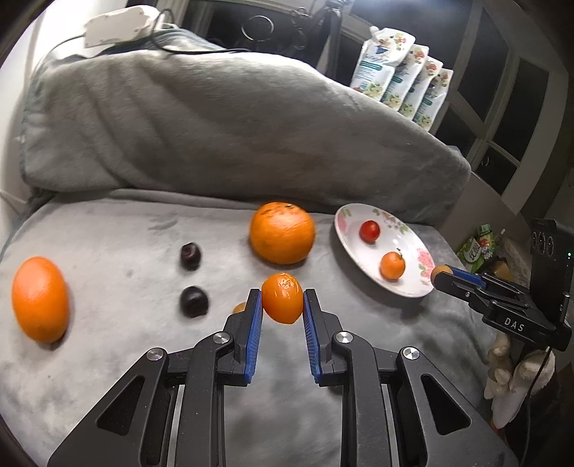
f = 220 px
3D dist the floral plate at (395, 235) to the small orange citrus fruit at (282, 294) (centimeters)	29.7
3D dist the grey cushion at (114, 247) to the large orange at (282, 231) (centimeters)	18.3
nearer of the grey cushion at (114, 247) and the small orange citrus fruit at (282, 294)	small orange citrus fruit
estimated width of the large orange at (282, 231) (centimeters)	6.8
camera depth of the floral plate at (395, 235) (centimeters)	33.8
